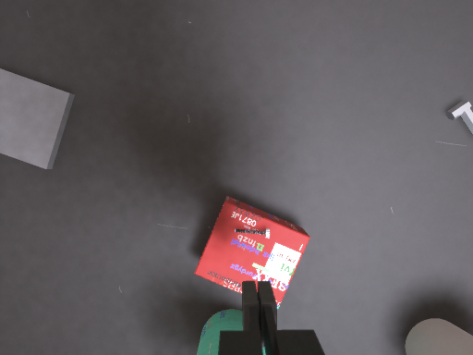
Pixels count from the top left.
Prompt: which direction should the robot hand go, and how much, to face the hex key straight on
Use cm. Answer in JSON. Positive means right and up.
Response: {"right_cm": 17.0, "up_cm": 10.9}

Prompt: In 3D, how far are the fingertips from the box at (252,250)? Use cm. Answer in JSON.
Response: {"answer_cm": 6.9}

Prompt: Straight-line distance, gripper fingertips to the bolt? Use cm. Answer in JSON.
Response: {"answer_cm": 6.7}

